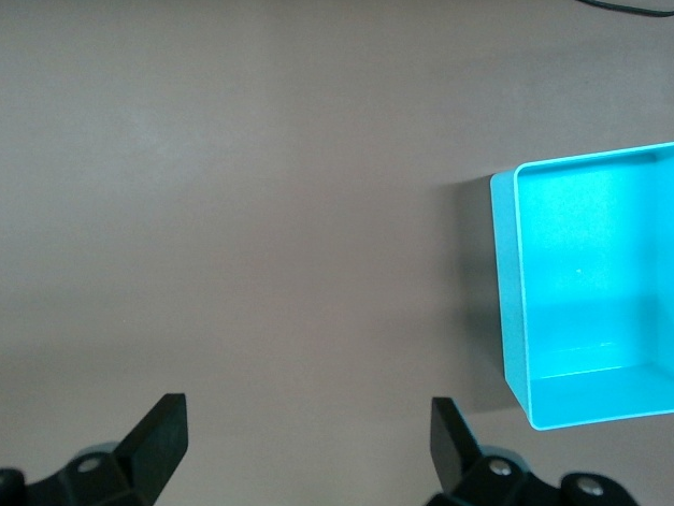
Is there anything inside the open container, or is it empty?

It's empty.

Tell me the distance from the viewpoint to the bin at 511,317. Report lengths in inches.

20.9 inches.

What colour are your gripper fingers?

They are black.

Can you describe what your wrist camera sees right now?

I see a smooth, mostly bare surface with an empty bright blue plastic bin at the right, partly cut off by the edge of the view. My two dark gripper fingers reach in from the bottom, and a bit of black cable shows in the top right corner.

